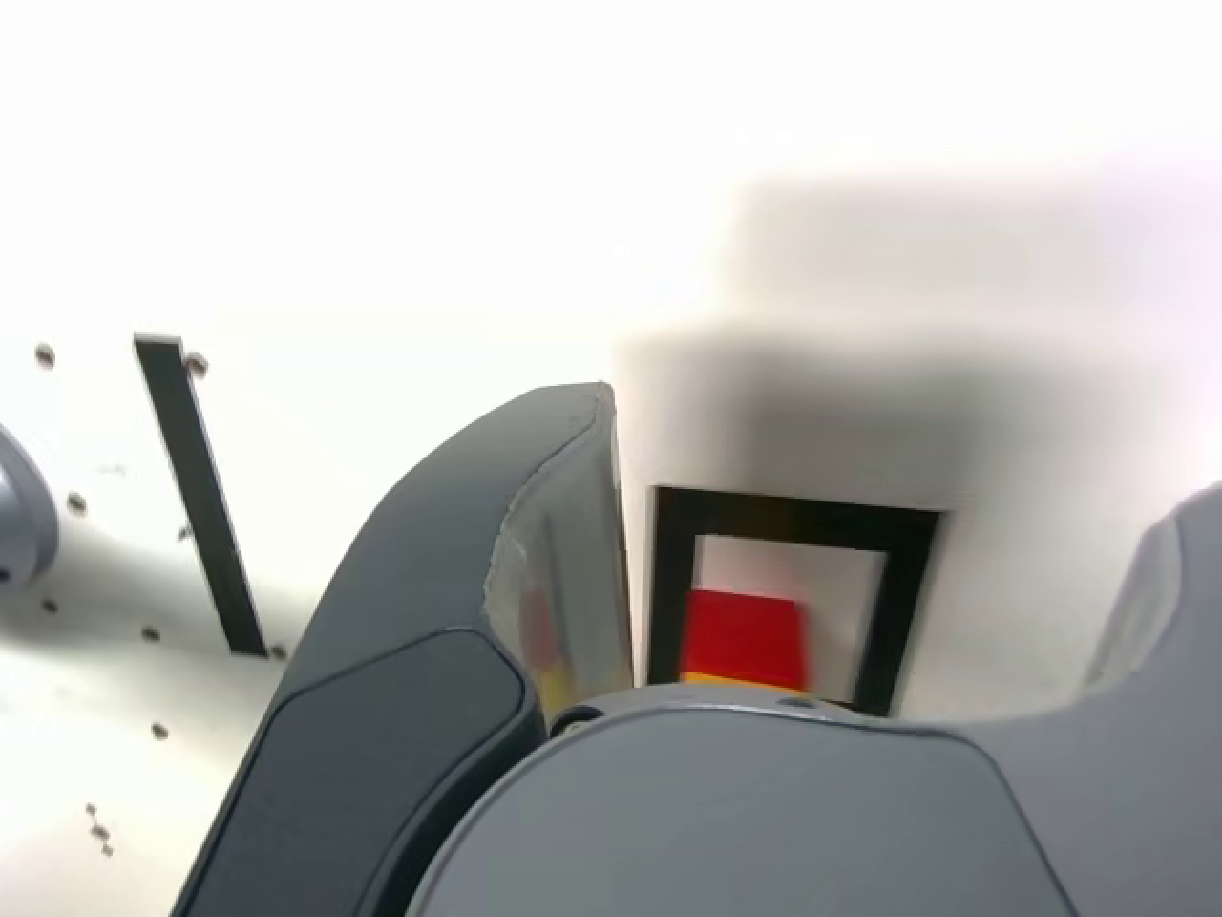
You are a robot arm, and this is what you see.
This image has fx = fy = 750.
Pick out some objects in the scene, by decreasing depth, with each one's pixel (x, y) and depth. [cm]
1. black strip: [168, 384]; 27.5 cm
2. black strip: [676, 530]; 26.4 cm
3. black strip: [896, 600]; 26.1 cm
4. black square frame: [680, 516]; 26.1 cm
5. red block: [726, 637]; 25.8 cm

